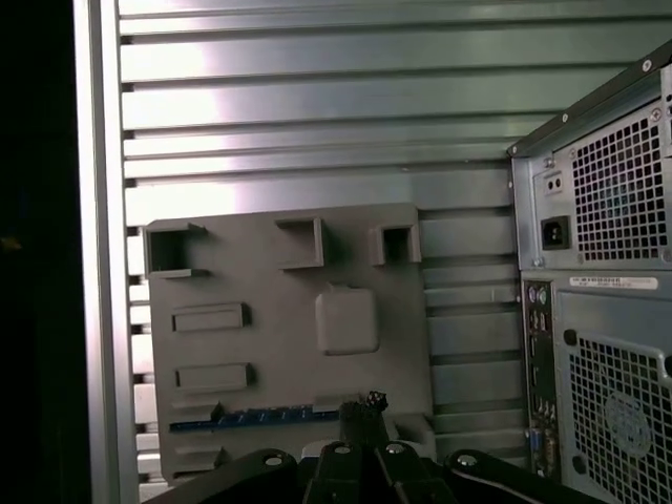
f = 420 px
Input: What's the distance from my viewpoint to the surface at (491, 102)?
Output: 0.346 metres
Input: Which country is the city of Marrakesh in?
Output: Marrakesh is in Morocco.
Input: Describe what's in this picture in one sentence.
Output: A black gripper is over a grey board with raised slots and a blue strip in it, lying on a ribbed metal surface next to a desktop computer case.
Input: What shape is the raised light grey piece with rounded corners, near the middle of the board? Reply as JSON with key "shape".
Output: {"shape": "square"}
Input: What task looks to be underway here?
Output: The gripper seems to be fitting or removing a part on the grey board.
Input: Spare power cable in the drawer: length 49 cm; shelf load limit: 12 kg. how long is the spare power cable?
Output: The spare power cable is 49 cm long.
